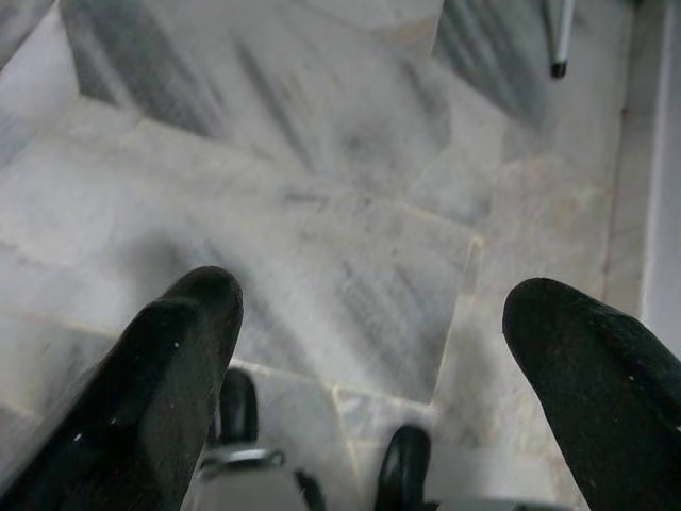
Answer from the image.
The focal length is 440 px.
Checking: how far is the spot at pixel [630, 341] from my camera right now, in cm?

7.0 centimeters

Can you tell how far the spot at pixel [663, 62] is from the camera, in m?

0.937 meters

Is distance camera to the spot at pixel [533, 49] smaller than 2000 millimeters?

yes

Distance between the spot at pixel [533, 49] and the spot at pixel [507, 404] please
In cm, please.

73.6 centimeters

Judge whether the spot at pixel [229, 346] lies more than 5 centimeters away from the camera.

yes

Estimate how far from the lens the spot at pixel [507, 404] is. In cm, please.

75.4 centimeters

